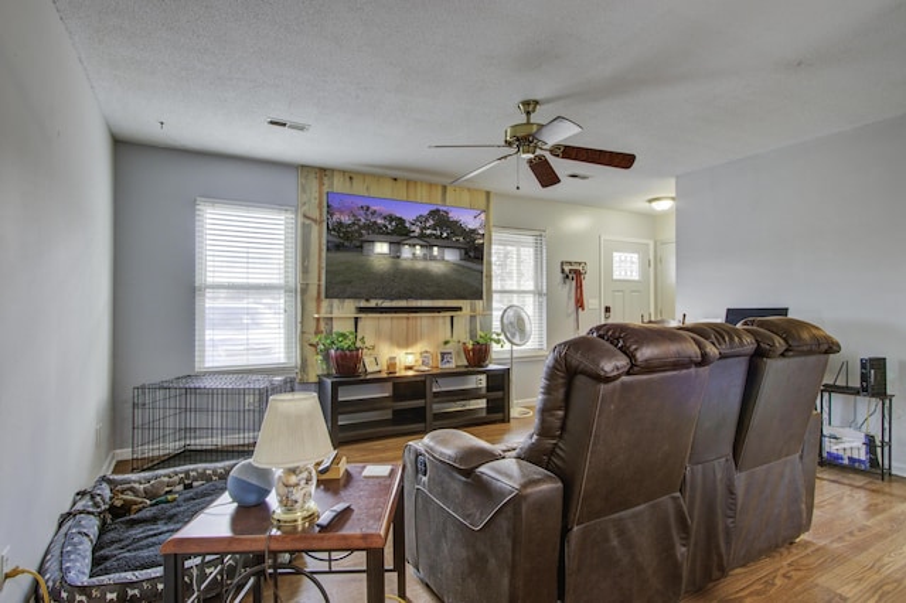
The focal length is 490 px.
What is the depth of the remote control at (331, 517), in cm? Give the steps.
Opposite edges: (317, 528), (347, 502)
Real size across the view ≈ 11.8 cm
Size in the image = √((347 - 317)² + (528 - 502)²) = 40 px
Depth = focal length · real size / size in the image = 490 · 11.8 / 40 = 144.6 cm
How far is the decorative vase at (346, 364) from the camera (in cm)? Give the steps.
Opposite edges: (330, 359), (362, 359)
Real size across the view ≈ 29.5 cm
Size in the image = 362 - 330 = 32 px
Depth = focal length · real size / size in the image = 490 · 29.5 / 32 = 451.7 cm
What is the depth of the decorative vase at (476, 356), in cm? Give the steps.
Opposite edges: (463, 351), (491, 351)
Real size across the view ≈ 30.6 cm
Size in the image = 491 - 463 = 28 px
Depth = focal length · real size / size in the image = 490 · 30.6 / 28 = 535.5 cm
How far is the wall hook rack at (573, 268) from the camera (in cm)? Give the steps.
Opposite edges: (560, 270), (587, 270)
Real size across the view ≈ 35.4 cm
Size in the image = 587 - 560 = 27 px
Depth = focal length · real size / size in the image = 490 · 35.4 / 27 = 642.4 cm
